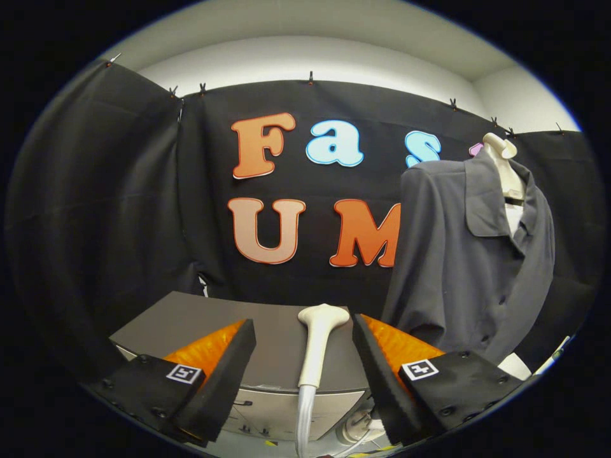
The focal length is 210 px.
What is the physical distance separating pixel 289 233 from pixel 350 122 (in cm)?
67.9

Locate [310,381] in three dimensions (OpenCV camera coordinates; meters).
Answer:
(0.009, 0.292, 0.259)

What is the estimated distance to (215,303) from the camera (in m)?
0.515

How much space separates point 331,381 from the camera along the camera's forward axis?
27.4 cm

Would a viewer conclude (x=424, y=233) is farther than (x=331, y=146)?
No

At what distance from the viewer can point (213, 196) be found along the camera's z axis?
3.187 feet

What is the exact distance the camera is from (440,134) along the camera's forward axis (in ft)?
2.679

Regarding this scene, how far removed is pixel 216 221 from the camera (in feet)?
3.338

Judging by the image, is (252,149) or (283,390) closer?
(283,390)

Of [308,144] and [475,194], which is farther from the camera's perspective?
[308,144]

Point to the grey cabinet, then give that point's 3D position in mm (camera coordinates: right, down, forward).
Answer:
[191, 315], at (-290, 249, 428)

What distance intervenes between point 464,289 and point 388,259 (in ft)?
2.084

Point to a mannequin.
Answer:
[503, 161]

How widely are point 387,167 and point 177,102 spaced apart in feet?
4.019

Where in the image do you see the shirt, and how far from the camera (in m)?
(468,254), 0.254 m

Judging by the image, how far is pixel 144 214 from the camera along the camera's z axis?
0.731 meters

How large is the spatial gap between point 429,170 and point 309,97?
88.8 cm

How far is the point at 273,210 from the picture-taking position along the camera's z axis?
933 millimetres

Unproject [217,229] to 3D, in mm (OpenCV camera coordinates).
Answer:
(-455, -1, 1020)

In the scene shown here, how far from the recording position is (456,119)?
31.22 inches
